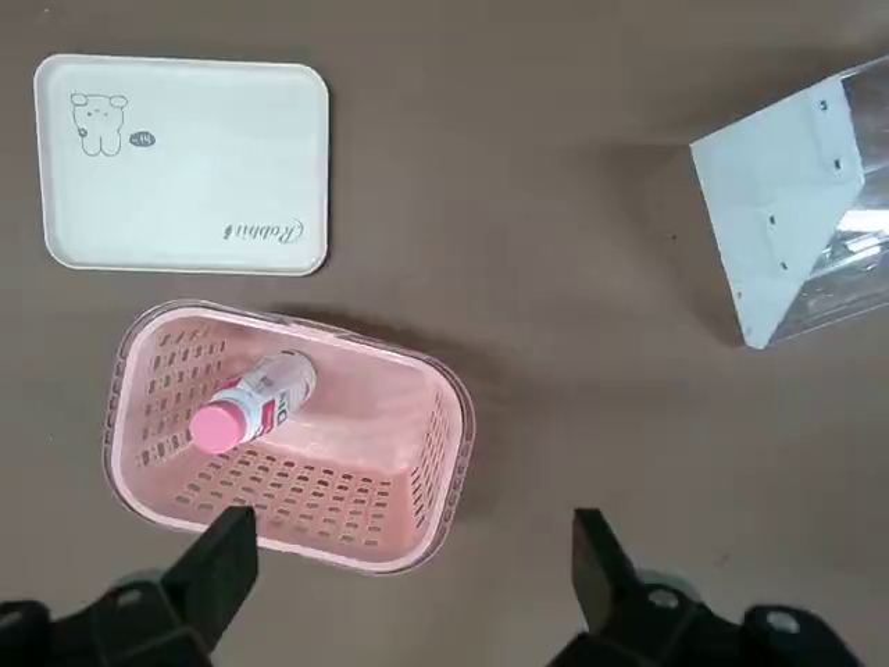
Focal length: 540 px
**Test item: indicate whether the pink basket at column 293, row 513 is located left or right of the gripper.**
left

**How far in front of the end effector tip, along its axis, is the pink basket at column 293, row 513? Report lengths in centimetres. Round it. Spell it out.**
thirty-four centimetres

